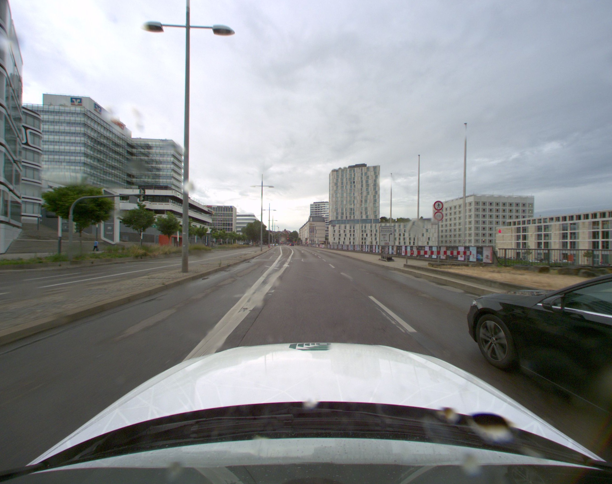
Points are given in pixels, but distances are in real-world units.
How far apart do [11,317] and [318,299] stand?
6.28 metres

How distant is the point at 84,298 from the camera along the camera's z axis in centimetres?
644

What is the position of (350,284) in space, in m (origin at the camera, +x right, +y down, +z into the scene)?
(1.68, 1.55, 9.45)

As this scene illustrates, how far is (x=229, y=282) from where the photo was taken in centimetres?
1007

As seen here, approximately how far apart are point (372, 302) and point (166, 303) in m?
5.33

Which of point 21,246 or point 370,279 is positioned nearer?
point 370,279

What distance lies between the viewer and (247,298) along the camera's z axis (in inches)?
281

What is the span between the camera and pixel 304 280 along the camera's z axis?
10.5 metres

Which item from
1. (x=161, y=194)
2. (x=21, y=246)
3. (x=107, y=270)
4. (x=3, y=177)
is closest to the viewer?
(x=107, y=270)

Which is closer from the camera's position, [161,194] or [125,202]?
[125,202]

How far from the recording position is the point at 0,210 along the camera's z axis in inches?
948

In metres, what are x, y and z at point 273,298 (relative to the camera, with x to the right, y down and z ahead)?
(-0.90, 1.58, 7.28)

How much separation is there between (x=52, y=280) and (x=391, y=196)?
89.3 feet

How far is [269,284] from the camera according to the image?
9.63 meters

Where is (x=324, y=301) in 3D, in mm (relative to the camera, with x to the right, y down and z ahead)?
(513, 1517, 6657)

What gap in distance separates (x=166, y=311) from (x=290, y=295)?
3238mm

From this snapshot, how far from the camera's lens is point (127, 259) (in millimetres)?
25455

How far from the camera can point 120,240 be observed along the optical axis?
49335 mm

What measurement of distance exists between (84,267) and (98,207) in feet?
18.8

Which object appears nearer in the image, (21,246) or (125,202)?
(21,246)

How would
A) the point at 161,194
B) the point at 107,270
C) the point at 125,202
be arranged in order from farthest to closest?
the point at 161,194 → the point at 125,202 → the point at 107,270

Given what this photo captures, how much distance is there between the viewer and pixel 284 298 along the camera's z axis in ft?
23.7

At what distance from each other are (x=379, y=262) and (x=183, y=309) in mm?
15335
